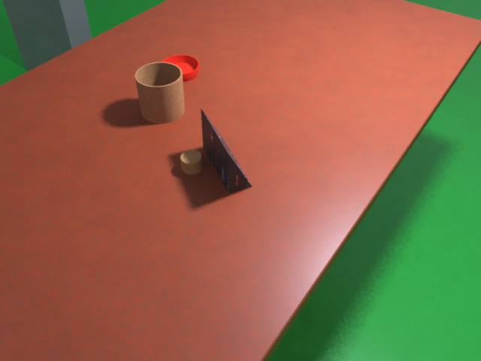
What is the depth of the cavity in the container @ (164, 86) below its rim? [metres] 0.081 metres.
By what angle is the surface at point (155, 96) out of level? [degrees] 90 degrees.
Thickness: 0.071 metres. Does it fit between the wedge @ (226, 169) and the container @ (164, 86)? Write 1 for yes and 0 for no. 1
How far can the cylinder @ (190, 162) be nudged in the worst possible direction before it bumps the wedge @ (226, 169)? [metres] 0.018 metres.
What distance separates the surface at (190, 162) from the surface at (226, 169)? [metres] 0.079 metres.
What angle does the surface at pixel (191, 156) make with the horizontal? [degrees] 0 degrees.
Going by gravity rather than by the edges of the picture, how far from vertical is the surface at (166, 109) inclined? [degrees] 1 degree.
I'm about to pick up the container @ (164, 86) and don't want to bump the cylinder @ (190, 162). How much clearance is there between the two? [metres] 0.122 metres.
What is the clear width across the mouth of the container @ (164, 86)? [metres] 0.084 metres.
